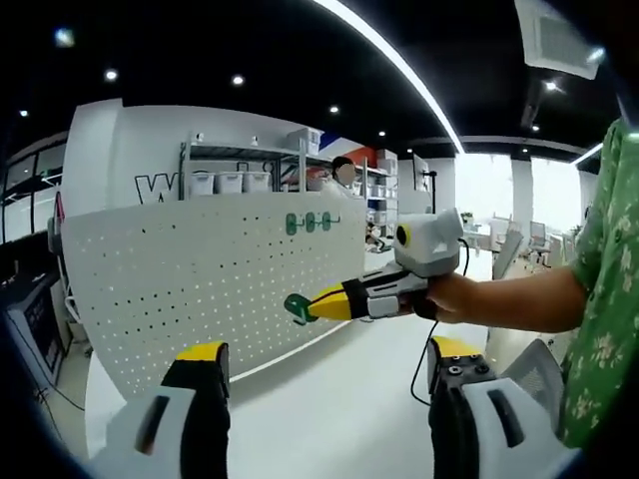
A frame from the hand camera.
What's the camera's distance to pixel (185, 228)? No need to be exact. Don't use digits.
twenty-eight centimetres
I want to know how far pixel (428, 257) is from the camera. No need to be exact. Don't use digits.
twenty centimetres
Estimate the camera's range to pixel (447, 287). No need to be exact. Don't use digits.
twenty-one centimetres
